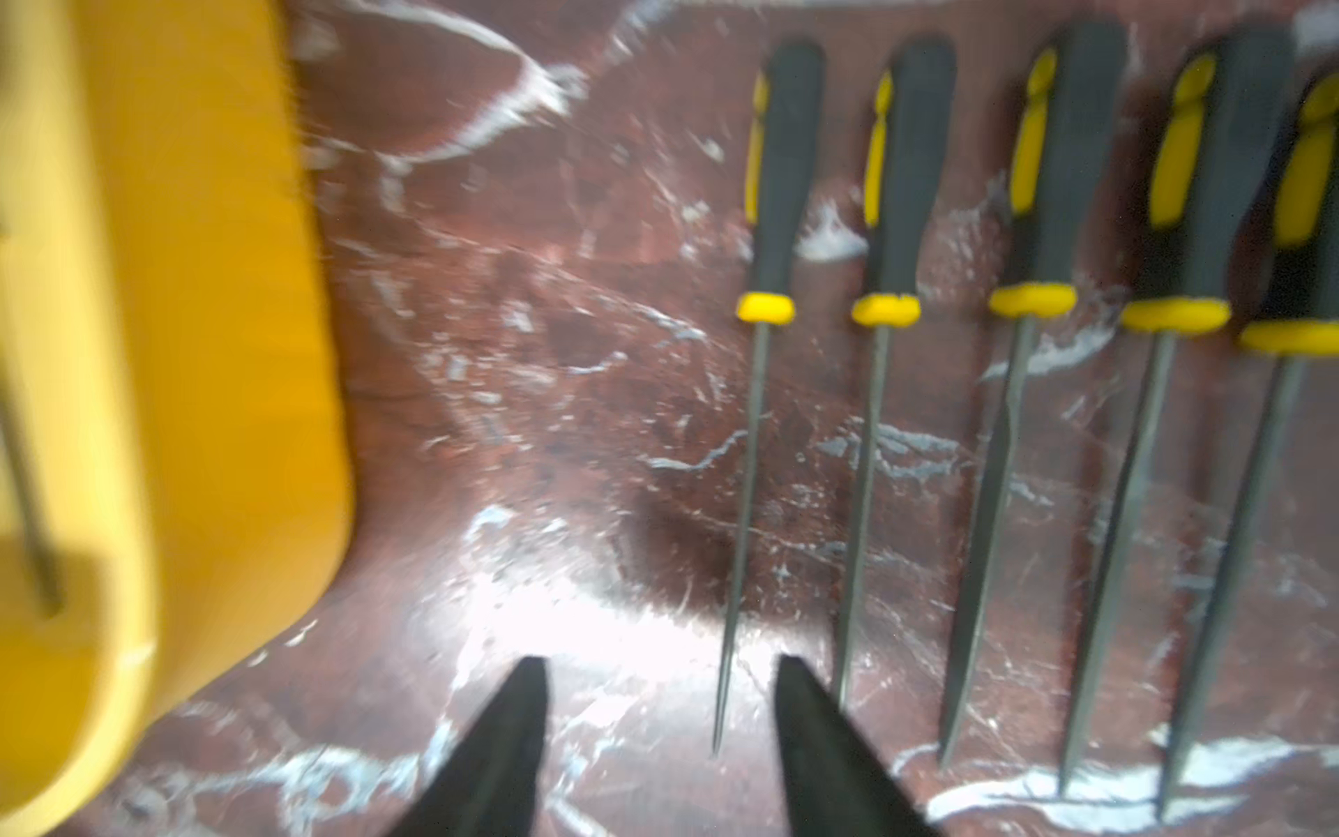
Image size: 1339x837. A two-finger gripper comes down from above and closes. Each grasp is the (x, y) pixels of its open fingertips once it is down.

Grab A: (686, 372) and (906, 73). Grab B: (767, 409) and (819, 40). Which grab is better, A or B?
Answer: B

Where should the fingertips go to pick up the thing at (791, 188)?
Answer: [[765, 47], [786, 396]]

